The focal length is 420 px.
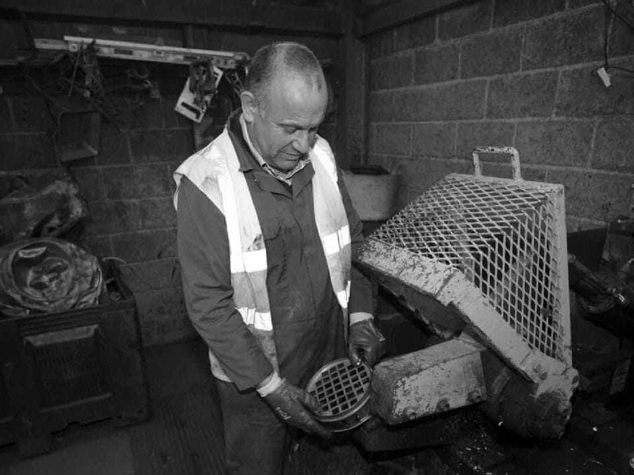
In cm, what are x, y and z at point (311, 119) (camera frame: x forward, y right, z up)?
(115, -1, 32)

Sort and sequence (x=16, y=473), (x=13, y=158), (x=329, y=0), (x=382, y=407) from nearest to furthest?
(x=382, y=407) < (x=16, y=473) < (x=13, y=158) < (x=329, y=0)

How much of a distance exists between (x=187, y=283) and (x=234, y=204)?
0.26m

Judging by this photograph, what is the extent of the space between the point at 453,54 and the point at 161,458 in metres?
2.59

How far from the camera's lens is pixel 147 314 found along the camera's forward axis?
3.05m

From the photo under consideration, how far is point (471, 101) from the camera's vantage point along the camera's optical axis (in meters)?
2.24

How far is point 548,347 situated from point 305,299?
2.30ft

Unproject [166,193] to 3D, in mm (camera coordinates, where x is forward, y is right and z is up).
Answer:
(2914, -1038, 303)

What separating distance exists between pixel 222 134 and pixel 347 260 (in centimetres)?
59

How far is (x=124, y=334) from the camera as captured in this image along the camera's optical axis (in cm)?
211

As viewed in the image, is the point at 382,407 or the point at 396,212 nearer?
the point at 382,407

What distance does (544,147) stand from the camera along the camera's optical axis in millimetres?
1896

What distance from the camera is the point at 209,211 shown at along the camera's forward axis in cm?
116

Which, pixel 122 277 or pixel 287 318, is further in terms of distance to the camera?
pixel 122 277

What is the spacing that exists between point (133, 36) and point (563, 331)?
274 cm

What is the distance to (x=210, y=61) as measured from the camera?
8.25 feet

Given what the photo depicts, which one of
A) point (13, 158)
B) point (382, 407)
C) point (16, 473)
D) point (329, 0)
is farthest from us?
point (329, 0)

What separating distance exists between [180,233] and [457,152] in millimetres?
1735

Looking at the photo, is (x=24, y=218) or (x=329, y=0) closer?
(x=24, y=218)

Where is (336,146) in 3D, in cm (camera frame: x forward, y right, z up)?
(331, 16, 72)

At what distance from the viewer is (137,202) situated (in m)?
2.85

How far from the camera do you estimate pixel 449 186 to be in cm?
135

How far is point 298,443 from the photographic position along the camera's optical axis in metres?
1.77
